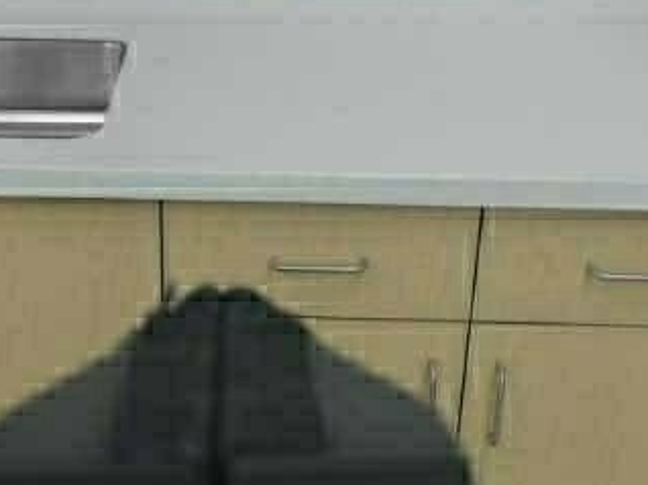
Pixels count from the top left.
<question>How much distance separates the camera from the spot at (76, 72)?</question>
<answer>The depth is 1.693 m.</answer>
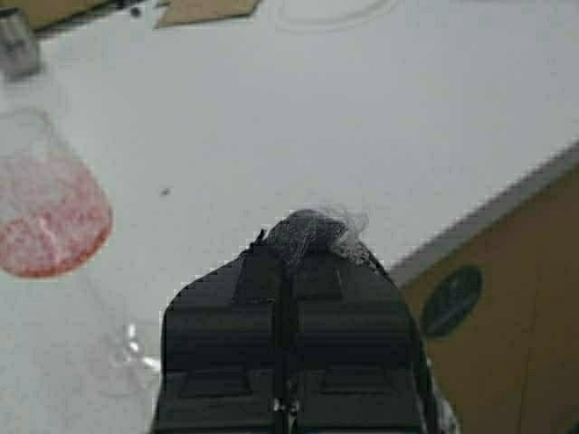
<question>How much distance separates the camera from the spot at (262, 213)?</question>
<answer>The depth is 0.579 m.</answer>
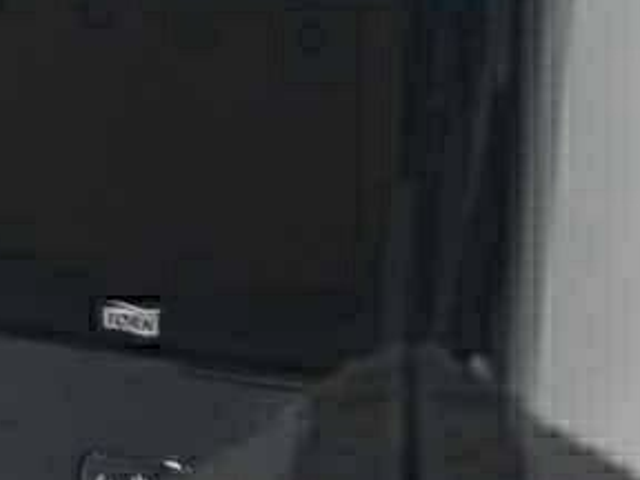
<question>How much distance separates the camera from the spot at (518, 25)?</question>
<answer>The depth is 0.544 m.</answer>
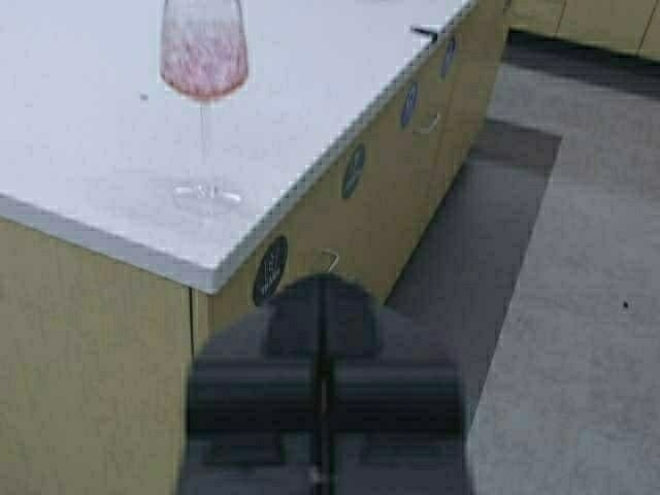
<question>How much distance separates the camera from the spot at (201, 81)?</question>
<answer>The depth is 0.602 m.</answer>
